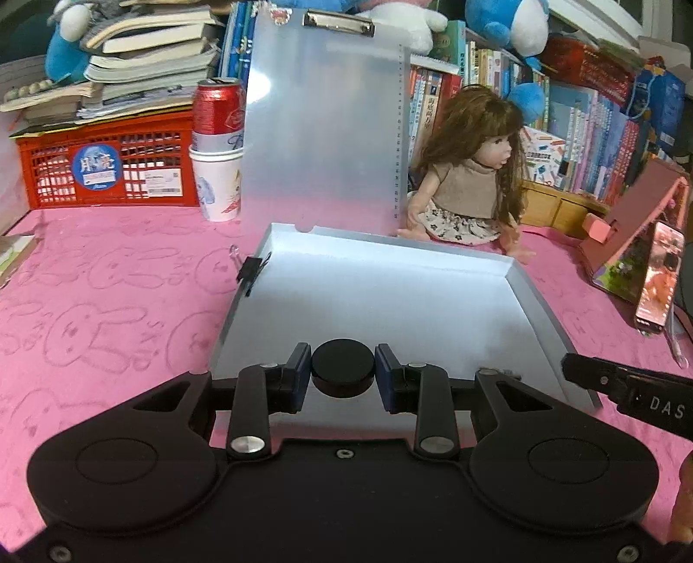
1. What's the depth of the surface at (437, 346) in this frame?
27.5 centimeters
2. What's the depth of the surface at (425, 298) in this frame?
32.6 centimeters
3. What's the depth of the surface at (244, 77) in this frame?
35.6 centimeters
4. What's the depth of the surface at (340, 231) in this frame?
35.4 centimeters
5. What's the depth of the surface at (501, 183) in this frame?
42.0 centimeters
6. What's the depth of the surface at (405, 117) in this frame?
41.7 centimeters
7. the camera and the surface at (323, 186) less than 20 centimeters apart? True or false?
false
